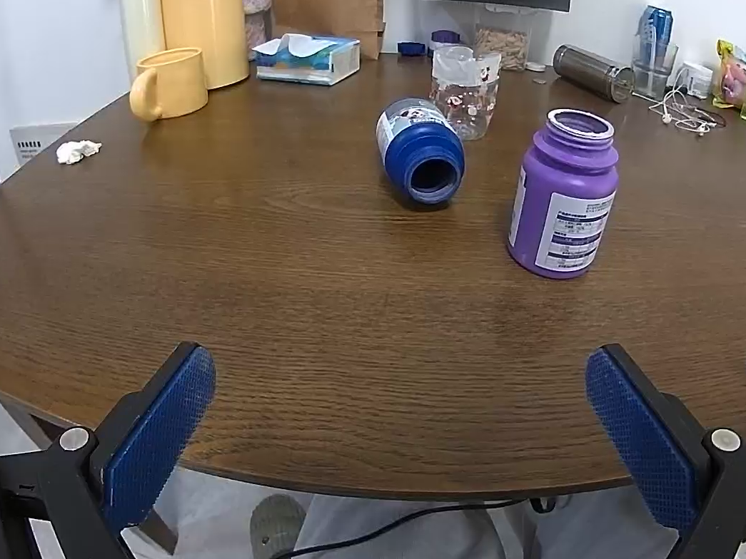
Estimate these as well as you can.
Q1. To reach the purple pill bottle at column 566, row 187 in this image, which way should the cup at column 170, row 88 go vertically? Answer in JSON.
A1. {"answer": "down"}

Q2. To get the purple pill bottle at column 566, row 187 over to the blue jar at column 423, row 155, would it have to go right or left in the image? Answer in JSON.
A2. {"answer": "left"}

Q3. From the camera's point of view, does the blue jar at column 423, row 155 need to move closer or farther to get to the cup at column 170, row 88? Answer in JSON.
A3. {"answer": "farther"}

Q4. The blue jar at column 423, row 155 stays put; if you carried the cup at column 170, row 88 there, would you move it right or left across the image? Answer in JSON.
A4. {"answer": "right"}

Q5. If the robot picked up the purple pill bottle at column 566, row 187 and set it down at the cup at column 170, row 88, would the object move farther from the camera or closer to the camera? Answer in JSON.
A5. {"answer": "farther"}

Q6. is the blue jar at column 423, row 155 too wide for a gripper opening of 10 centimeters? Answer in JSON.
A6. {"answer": false}

